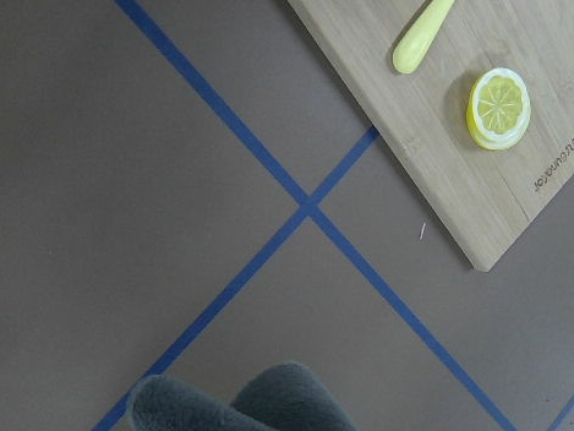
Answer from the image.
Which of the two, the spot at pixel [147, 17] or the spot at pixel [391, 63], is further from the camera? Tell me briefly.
The spot at pixel [391, 63], I'd say.
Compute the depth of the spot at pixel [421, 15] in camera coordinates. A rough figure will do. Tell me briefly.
I'd say 17 inches.
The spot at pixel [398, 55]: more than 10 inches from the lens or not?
yes
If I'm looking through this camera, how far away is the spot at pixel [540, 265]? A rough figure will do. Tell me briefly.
22 inches or so.
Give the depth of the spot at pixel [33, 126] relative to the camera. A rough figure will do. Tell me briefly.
The depth is 14 inches.
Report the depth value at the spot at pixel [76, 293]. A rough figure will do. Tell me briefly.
15 inches.
